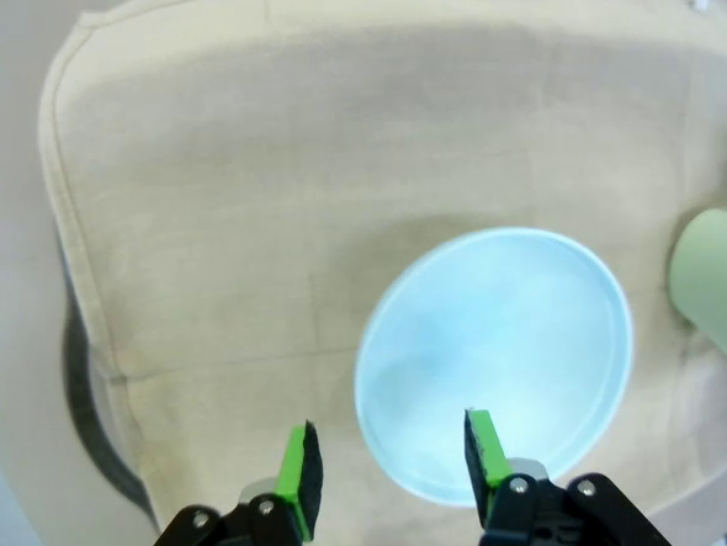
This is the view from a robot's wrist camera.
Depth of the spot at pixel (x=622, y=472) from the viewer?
around 24.7 cm
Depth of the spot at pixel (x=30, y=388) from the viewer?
around 17.1 cm
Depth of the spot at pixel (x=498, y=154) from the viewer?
around 19.3 cm
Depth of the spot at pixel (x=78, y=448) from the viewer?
around 18.2 cm
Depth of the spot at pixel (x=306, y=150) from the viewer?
around 17.8 cm
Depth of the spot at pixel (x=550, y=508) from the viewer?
around 8.9 cm
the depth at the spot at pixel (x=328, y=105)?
around 17.4 cm
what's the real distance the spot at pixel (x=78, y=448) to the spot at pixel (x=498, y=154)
around 25.0 cm
